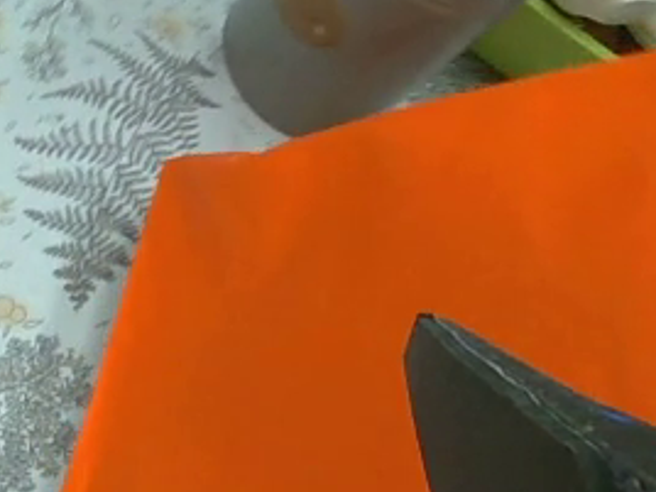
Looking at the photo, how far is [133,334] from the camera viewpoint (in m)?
0.390

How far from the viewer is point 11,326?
42.5 centimetres

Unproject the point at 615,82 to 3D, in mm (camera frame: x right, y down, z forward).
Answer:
(83, -49, 299)

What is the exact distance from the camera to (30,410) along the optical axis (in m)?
0.418

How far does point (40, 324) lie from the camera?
16.99 inches

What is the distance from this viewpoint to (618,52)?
22.58 inches

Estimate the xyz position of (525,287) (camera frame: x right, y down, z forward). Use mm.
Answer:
(56, 12, 295)

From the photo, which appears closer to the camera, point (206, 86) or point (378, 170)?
point (378, 170)

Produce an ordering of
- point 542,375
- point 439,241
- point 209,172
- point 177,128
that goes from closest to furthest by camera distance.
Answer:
point 542,375 → point 439,241 → point 209,172 → point 177,128

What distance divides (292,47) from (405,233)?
17.8cm

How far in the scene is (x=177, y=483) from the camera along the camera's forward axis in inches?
13.05

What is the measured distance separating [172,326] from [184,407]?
0.134ft

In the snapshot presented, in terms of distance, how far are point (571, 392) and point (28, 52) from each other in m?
0.416

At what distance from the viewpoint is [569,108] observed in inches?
12.10

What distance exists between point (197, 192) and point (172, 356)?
3.15 inches

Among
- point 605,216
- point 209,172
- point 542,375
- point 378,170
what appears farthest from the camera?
point 209,172

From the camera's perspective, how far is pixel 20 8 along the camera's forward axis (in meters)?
0.476

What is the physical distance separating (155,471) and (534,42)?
34.6 cm

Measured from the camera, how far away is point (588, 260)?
0.285m

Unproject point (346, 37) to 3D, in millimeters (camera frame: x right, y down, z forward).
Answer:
(8, -97, 452)

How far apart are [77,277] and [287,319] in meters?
0.147

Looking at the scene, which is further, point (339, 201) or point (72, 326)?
point (72, 326)

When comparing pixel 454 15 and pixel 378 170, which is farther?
pixel 454 15
